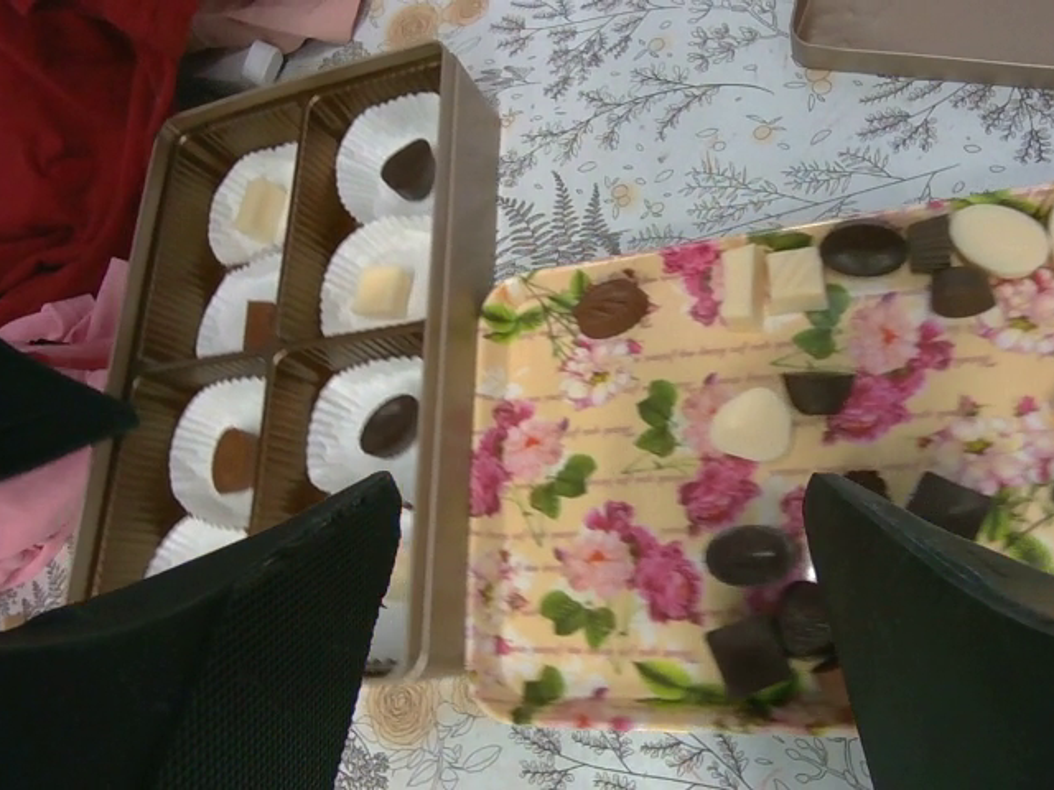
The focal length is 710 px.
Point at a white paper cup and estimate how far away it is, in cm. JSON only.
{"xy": [224, 407], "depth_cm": 36.3}
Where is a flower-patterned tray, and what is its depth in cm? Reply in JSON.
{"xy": [608, 489], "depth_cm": 32.3}
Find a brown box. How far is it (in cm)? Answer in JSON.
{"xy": [302, 111], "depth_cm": 38.4}
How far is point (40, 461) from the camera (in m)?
0.33
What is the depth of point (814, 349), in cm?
30.9
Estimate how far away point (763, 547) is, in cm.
28.9
